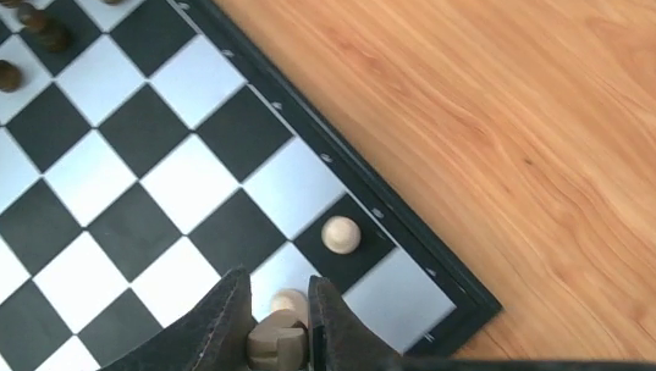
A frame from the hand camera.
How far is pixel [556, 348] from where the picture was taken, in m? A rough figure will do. Close to 0.25 m.
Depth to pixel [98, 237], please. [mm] Roughly 247 mm.
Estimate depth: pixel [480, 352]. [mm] That's 249 mm.
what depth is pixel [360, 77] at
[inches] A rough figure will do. Looks like 11 in.
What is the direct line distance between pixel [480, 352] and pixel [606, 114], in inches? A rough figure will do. Approximately 5 in.
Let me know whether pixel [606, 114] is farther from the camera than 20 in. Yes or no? no
